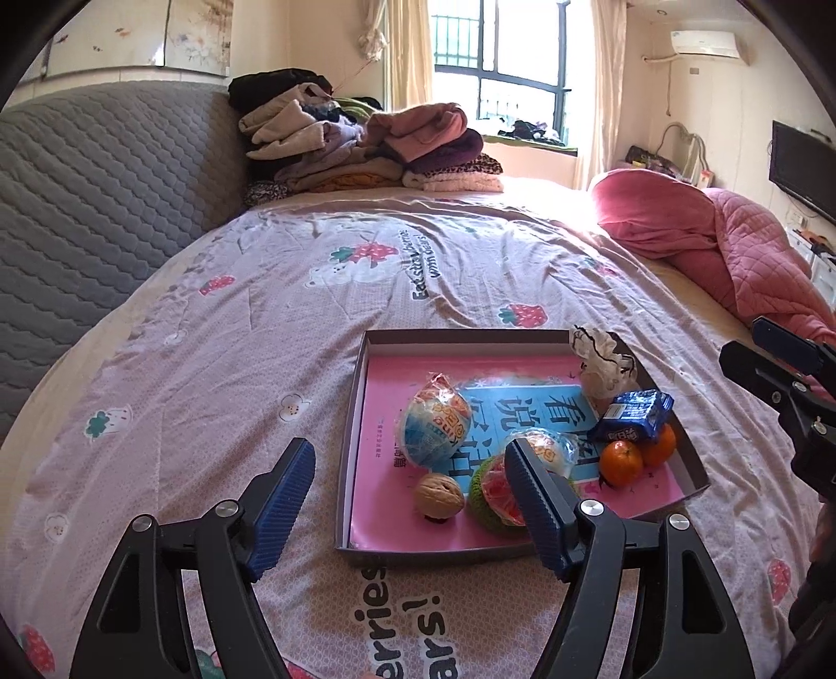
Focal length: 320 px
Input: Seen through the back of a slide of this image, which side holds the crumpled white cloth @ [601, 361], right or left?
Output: Left
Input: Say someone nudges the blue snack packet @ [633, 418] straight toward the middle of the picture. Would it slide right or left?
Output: Left
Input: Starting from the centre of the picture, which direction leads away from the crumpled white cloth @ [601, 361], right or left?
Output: Left
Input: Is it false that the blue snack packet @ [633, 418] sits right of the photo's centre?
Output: No
